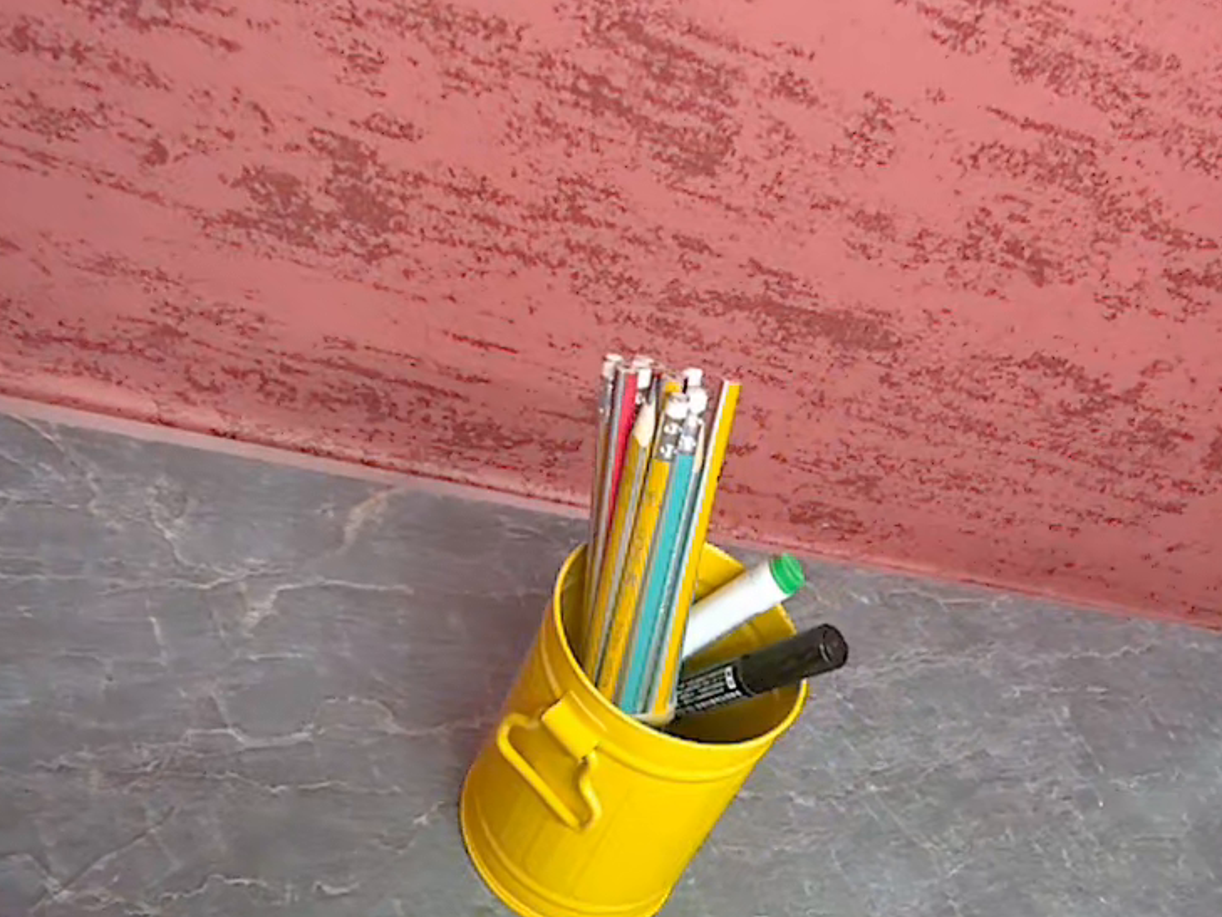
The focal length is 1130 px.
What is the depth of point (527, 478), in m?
0.592
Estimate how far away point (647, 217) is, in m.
0.497
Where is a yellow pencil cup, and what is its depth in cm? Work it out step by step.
Position in the image: (592, 798)
Opposite edges: (507, 707), (710, 829)
Apparent span = √((710 − 507)² + (829 − 707)²) = 237 px
Physical span ≈ 8.0 cm
Distance = focal length × physical span ÷ apparent span = 1130 × 8.0 ÷ 237 = 38.1 cm
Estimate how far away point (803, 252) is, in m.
0.520
